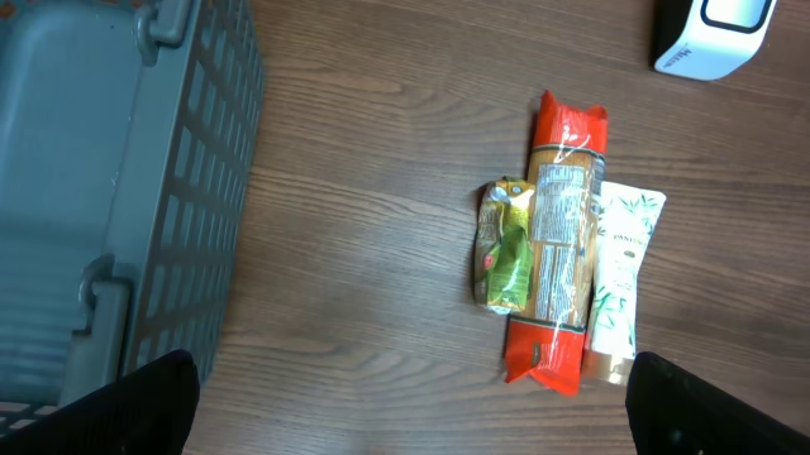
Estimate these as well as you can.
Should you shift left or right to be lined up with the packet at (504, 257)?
Right
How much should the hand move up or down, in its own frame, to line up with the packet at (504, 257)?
Down: 12.3 centimeters
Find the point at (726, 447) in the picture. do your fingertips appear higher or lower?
Higher
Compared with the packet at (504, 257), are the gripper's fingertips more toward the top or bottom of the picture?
Bottom
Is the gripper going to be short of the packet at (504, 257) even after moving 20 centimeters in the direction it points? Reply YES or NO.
YES
